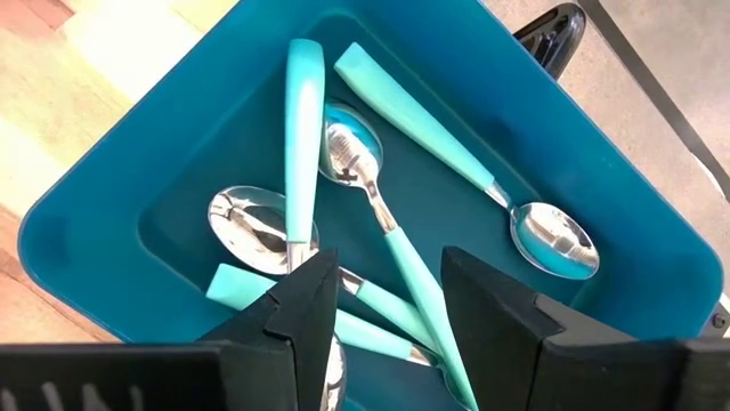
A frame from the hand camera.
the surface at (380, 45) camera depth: 21.1 cm
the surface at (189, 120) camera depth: 16.4 cm
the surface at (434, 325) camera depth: 19.6 cm
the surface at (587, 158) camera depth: 18.9 cm
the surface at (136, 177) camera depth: 15.9 cm
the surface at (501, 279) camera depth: 8.4 cm
